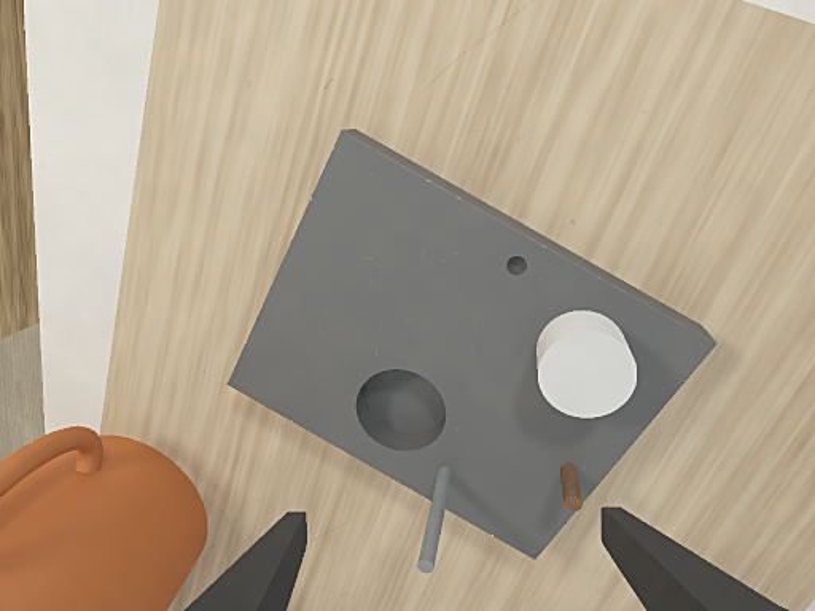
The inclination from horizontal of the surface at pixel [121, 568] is 87 deg.
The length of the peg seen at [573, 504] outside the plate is 0.8 inches.
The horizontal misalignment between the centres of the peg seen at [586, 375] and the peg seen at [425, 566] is 2.9 inches.
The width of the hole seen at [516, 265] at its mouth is 0.3 inches.
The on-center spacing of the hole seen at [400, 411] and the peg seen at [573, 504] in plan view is 2.7 inches.
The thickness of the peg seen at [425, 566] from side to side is 0.2 inches.
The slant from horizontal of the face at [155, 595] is 87 deg.
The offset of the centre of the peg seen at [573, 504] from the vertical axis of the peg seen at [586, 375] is 2.0 inches.
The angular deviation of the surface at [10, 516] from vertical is 2 deg.
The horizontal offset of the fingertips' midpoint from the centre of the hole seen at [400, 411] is 1.7 inches.
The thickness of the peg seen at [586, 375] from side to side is 1.2 inches.
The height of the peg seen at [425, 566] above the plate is 2.0 inches.
